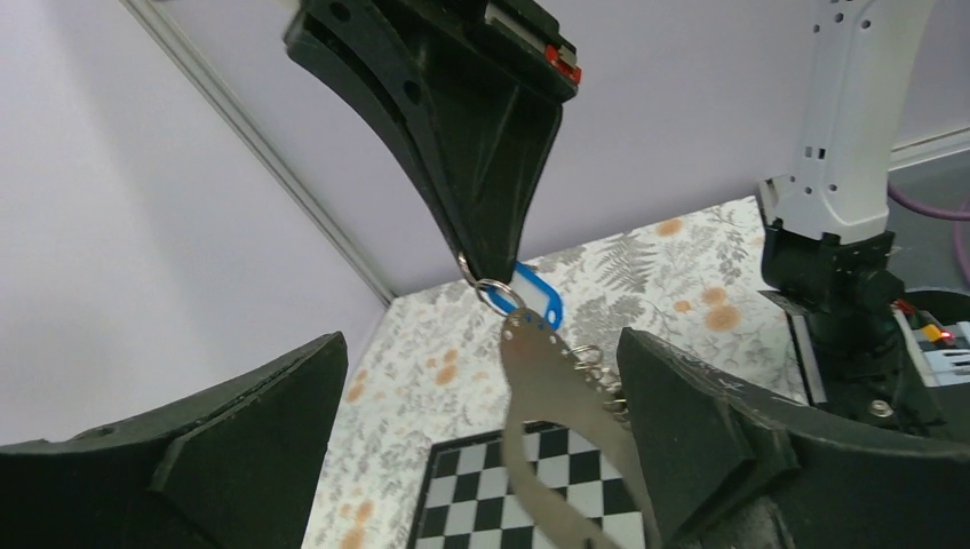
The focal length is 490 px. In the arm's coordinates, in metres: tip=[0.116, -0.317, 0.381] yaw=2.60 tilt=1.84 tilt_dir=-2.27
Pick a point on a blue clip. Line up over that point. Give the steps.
Blue clip: pixel (530, 286)
Where the gripper would land: below the image
Gap right in the image ≈ 0.008 m
Gap up in the image ≈ 0.058 m
Image right, in the arm's axes = (cos(yaw), sin(yaw)) = (cos(2.60), sin(2.60)) = (-0.857, 0.516)
Image up, in the arm's axes = (-sin(yaw), cos(yaw)) = (-0.516, -0.857)
Move = gap right * image right + gap up * image up = 0.008 * (-0.857, 0.516) + 0.058 * (-0.516, -0.857) = (-0.037, -0.046) m
New position = tip + move = (0.116, -0.317) + (-0.037, -0.046) = (0.079, -0.363) m
Length of the move = sqrt((-0.037)^2 + (-0.046)^2) = 0.059 m
Lined up to begin with (within 0.02 m)? 0.059 >= 0.02, so no
